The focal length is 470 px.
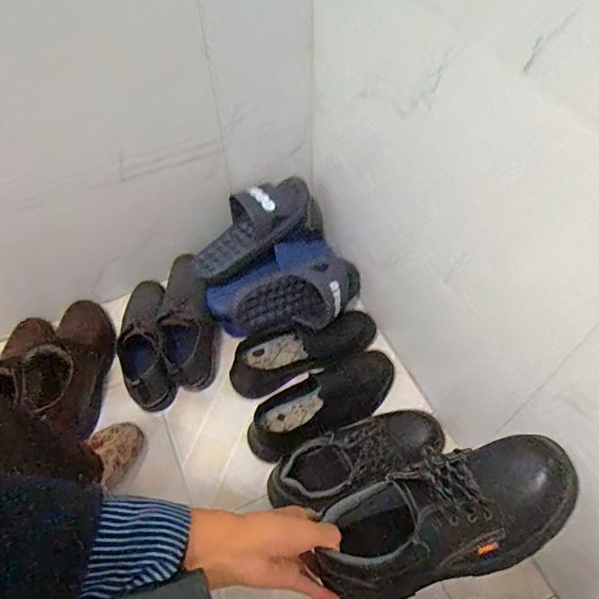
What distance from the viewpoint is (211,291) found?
0.844 metres

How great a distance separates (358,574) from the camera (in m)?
0.469

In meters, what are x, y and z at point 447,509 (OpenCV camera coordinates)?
(0.142, 0.201, 0.453)

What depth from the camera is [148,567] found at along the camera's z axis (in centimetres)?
36.1

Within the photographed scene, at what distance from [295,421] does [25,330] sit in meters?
0.559

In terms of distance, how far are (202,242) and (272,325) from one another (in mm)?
244

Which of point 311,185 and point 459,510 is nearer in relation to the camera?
point 459,510

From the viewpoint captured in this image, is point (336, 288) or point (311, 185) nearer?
point (336, 288)

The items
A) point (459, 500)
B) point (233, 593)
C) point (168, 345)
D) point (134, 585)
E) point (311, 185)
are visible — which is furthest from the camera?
point (311, 185)

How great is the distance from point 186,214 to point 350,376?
1.425 ft

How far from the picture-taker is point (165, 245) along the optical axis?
942 mm

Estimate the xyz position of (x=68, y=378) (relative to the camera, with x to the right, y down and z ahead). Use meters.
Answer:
(-0.385, 0.131, 0.789)

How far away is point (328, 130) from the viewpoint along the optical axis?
0.782 m

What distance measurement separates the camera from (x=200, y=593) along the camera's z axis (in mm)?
359

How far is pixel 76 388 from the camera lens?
0.803m

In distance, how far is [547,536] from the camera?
18.80 inches

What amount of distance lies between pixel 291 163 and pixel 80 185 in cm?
38.1

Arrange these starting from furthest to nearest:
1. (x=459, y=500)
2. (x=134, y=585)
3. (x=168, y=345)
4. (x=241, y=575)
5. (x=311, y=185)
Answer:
1. (x=311, y=185)
2. (x=168, y=345)
3. (x=459, y=500)
4. (x=241, y=575)
5. (x=134, y=585)

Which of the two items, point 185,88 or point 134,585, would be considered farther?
point 185,88

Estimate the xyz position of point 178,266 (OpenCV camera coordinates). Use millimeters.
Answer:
(-240, -66, 942)

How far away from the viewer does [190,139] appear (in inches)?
31.22

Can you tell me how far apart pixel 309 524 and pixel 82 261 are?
69.4cm

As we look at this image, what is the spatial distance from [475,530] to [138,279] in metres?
0.767
